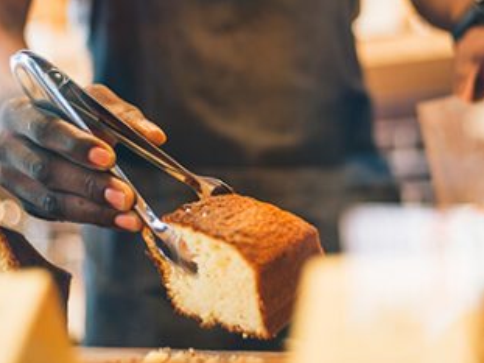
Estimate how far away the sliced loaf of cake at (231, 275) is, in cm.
98.9
